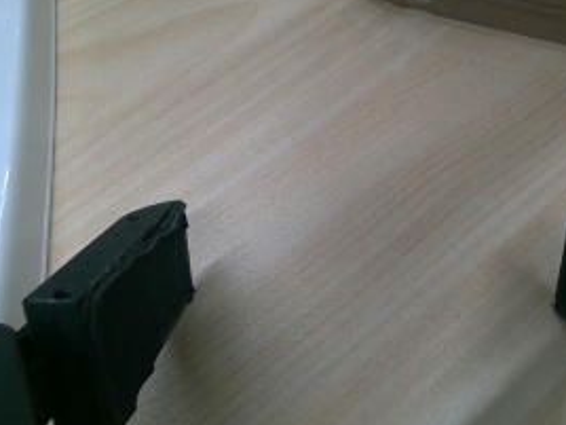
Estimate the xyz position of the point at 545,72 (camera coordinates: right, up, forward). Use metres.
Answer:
(0.077, 0.041, 0.125)

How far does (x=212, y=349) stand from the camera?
0.101m

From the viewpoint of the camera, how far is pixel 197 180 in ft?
0.392

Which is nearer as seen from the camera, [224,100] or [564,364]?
[564,364]

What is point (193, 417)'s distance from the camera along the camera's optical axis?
0.313ft

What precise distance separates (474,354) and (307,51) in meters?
0.095

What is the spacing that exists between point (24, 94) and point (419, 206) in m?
0.115

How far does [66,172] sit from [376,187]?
0.080m

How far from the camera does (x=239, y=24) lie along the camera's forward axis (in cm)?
14.4

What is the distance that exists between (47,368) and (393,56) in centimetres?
11.5

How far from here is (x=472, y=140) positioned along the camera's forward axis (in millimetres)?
117

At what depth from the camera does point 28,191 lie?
12.3 cm

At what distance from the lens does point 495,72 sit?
127mm

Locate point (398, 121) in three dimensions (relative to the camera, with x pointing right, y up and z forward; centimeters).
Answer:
(3.1, 2.5, 12.2)

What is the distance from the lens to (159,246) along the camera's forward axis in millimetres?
79

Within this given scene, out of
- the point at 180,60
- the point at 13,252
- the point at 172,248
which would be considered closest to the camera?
the point at 172,248

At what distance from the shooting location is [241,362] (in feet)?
0.325

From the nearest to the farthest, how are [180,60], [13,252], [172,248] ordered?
[172,248], [13,252], [180,60]

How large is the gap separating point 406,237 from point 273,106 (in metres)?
0.052

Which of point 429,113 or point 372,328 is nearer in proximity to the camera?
point 372,328

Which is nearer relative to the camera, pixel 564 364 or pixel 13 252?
pixel 564 364

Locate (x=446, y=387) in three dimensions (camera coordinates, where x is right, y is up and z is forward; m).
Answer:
(0.034, -0.036, 0.092)

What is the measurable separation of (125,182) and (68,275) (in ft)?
0.186
